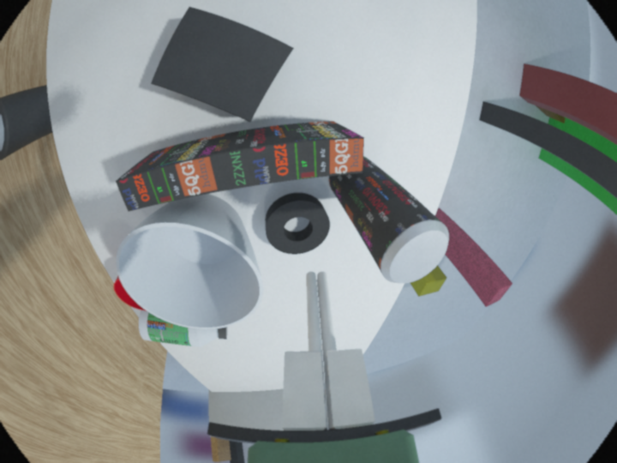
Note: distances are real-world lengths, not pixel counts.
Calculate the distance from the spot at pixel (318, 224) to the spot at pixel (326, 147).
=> 4.5 inches
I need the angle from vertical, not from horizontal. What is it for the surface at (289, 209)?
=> 90°
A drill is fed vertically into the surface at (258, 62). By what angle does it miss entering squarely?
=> 0°
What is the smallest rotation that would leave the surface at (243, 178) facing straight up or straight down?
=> 0°
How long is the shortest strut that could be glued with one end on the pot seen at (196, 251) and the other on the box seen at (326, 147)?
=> 0.4 inches
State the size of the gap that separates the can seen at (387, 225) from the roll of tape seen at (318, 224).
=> 0.7 inches
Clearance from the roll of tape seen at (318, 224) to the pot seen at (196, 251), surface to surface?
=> 0.7 inches
